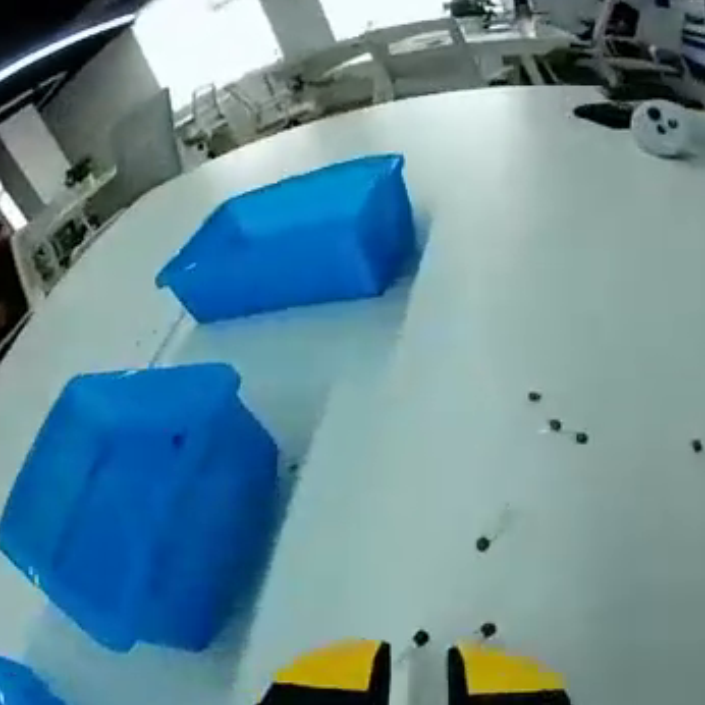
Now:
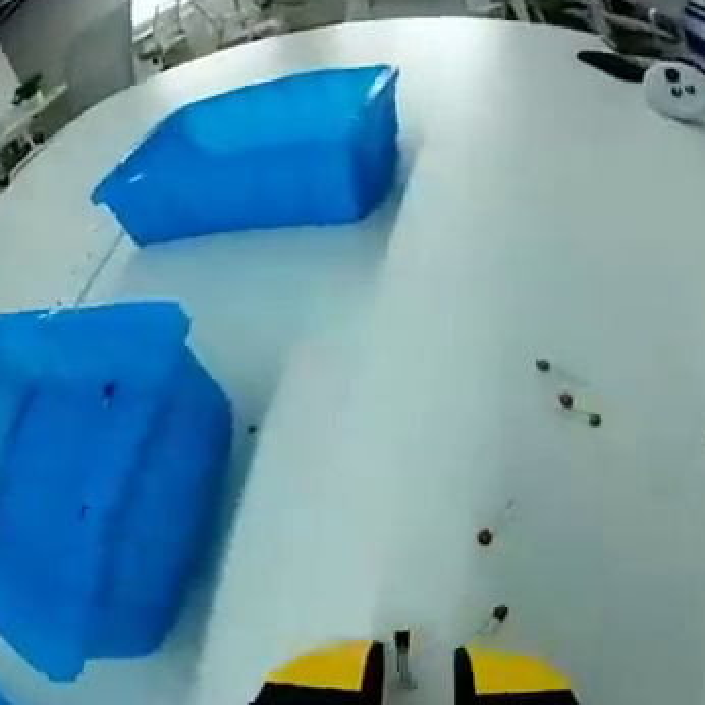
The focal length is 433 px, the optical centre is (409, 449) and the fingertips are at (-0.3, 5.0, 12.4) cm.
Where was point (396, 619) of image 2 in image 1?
[416, 621]
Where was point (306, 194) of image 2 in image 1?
[331, 273]
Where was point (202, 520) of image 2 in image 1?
[249, 538]
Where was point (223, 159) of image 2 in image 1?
[264, 246]
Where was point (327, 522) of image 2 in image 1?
[355, 540]
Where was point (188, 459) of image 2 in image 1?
[235, 490]
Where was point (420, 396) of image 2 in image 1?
[433, 432]
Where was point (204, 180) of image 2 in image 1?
[250, 265]
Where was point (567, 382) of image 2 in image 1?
[557, 408]
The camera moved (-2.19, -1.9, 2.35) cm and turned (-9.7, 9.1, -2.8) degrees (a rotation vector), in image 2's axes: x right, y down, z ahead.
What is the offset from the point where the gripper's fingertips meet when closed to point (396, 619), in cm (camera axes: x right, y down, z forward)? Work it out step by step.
Same point in image 1: (416, 621)
Lens distortion: small
Without the rotation = (416, 621) rotated by (9.7, -9.1, 2.8) degrees = (342, 541)
Shift in y = 541 - 619 = -78 px
Pixels from centre = 541 - 449 = 92 px
Depth = (focal length * move down - pixels from centre * move ahead) / shift = (433 * (-1.9) - 92 * 2.35) / (-78) = (-822.7 - 216.2) / (-78) = -1038.9 / (-78) = 13.3 cm
Right of the camera: about -0.4 cm
Down from the camera: about 5.5 cm
From the fingertips = (right, down, depth) - fingertips = (-0.4, 5.5, 13.3) - (-0.3, 5.0, 12.4) = (-0.1, 0.5, 0.9) cm
Is that point where the fingertips would close? maybe
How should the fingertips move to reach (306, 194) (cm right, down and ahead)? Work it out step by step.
Same point in image 1: (331, 273)
Lens distortion: too large to triangulate
Depth: about 18.2 cm
Right of the camera: about -5.1 cm
Down from the camera: about -12.6 cm
From the fingertips = (right, down, depth) - fingertips = (-5.1, -12.6, 18.2) - (-0.3, 5.0, 12.4) = (-4.8, -17.6, 5.8) cm
Is that point where the fingertips would close? no
